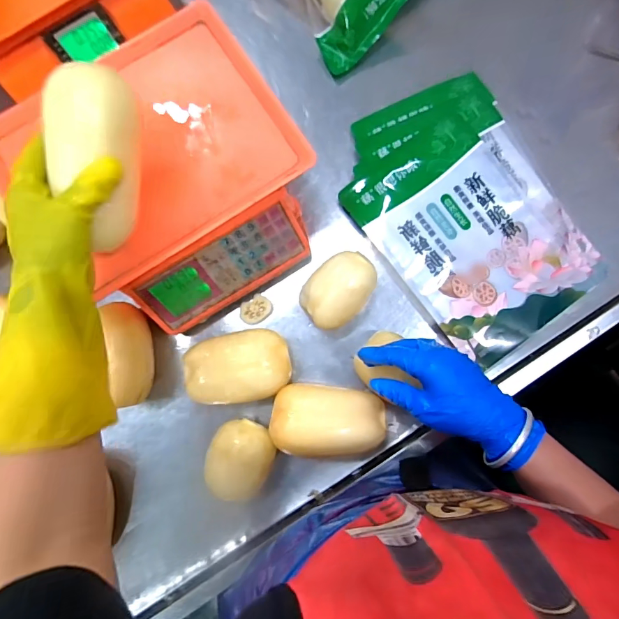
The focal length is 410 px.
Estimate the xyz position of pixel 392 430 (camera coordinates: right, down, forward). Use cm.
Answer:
(10.5, 15.0, 51.1)

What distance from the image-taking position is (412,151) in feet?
1.722

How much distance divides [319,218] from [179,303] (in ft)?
0.688

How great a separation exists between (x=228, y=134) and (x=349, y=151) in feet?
0.600

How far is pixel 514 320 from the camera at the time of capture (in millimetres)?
500

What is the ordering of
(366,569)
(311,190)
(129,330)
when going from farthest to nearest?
(311,190) > (129,330) > (366,569)

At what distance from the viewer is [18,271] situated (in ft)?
1.102

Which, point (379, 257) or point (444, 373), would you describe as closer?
point (444, 373)

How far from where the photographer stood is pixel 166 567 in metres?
0.510

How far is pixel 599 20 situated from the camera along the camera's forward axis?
57.1cm

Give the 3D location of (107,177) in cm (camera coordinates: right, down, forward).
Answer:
(-16.2, -10.7, 34.5)

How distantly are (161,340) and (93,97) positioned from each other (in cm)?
28.3

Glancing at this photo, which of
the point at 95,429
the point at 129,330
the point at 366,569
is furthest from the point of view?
the point at 129,330

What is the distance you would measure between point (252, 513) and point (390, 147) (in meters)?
0.496

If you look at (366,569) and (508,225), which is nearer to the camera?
(366,569)

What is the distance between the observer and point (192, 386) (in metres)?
0.500

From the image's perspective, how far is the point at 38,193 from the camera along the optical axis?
0.354m

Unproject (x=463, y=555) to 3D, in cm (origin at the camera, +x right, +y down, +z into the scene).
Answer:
(8.2, 13.1, 21.7)

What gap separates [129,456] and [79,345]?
25.1cm

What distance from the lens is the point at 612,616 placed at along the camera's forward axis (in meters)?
0.178

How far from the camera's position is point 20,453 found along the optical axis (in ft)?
0.981

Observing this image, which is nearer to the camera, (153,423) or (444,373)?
(444,373)

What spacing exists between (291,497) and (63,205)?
1.310ft
